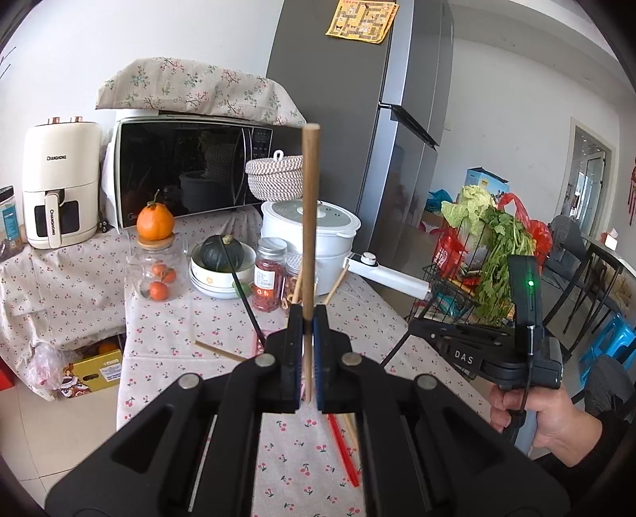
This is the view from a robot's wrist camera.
Q1. What depth does the camera see the surface at (197,387) at? I need it in centimeters.
A1. The range from the camera to the surface at (197,387) is 6.1 centimetres.

Q2. Estimate the camera's range to the surface at (104,242). I need it in centimeters.
A2. The surface at (104,242) lies at roughly 44.4 centimetres from the camera.

Q3. What's the camera depth reading for the surface at (266,445)? I need it in centimeters.
A3. Seen from the camera, the surface at (266,445) lies at a depth of 24.4 centimetres.

Q4. From this vantage point, how far off is the surface at (137,401)? I need it in centimeters.
A4. In this image, the depth of the surface at (137,401) is roughly 24.0 centimetres.

Q5. depth check: the surface at (157,90) vs the surface at (281,190), which is farther
A5. Given the surface at (157,90) and the surface at (281,190), the farther one from the lens is the surface at (281,190).

Q6. In this image, is the surface at (453,122) over 99 centimetres away from the camera? Yes or no?
A6. Yes.

